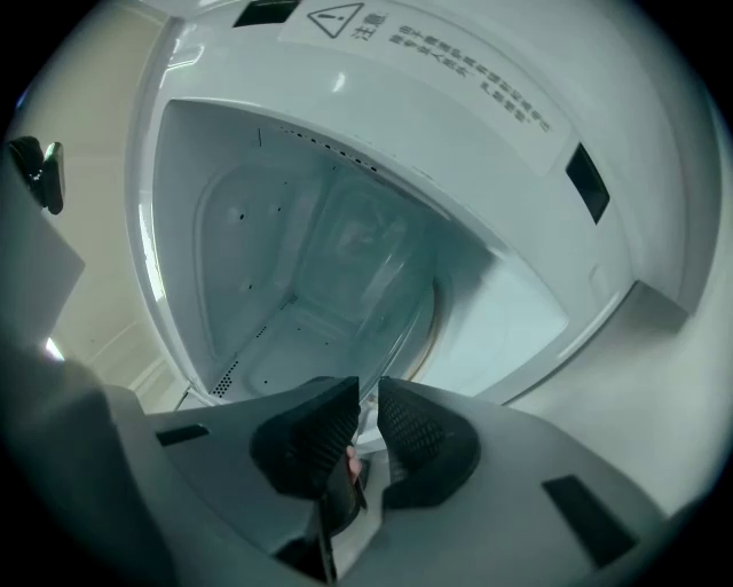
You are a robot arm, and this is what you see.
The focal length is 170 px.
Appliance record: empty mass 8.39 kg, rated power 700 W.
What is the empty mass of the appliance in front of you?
8.39 kg
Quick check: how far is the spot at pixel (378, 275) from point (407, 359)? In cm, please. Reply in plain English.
Roughly 18.2 cm in a straight line.
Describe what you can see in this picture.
A fisheye view shows a gripper with black textured fingers in front of an open white appliance cavity with small holes in its walls and a warning label with Chinese text on its frame.
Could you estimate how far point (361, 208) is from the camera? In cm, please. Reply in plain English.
Approximately 26.3 cm.
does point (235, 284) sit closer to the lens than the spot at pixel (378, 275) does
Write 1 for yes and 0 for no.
1
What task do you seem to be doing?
You seem to be reaching into the open cavity of a white appliance with your gripper.
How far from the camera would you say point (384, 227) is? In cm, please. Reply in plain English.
About 27.6 cm.
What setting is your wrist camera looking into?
Inside an open microwave
